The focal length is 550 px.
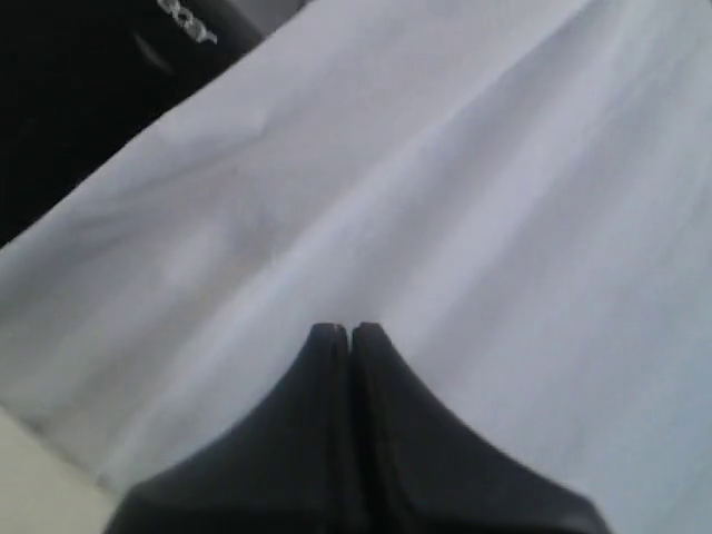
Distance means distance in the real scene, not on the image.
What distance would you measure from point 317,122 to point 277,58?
8.5 cm

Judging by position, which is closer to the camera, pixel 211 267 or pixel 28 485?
pixel 28 485

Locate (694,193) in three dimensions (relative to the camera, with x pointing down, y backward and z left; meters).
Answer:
(-0.056, -0.635, -0.391)

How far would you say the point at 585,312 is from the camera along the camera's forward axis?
631 millimetres

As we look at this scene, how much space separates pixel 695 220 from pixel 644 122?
0.13 meters

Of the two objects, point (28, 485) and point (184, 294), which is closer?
point (28, 485)

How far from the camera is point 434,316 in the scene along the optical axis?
64.3cm

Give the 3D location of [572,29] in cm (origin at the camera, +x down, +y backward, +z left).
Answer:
(-24.2, -62.8, -24.8)

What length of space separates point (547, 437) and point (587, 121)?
1.195 ft

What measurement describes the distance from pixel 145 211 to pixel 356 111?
266mm

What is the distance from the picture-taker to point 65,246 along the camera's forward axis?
616mm

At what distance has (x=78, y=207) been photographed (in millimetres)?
613

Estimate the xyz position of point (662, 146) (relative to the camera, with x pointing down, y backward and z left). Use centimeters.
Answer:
(-11.0, -63.6, -35.5)

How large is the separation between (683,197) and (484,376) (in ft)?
1.01

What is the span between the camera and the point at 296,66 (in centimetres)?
63.1

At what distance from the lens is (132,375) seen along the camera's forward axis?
2.116 feet

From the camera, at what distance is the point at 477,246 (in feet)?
2.10

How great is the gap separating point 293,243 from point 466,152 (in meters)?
0.23

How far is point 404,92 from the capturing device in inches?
25.03

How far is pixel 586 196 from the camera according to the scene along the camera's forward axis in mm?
637
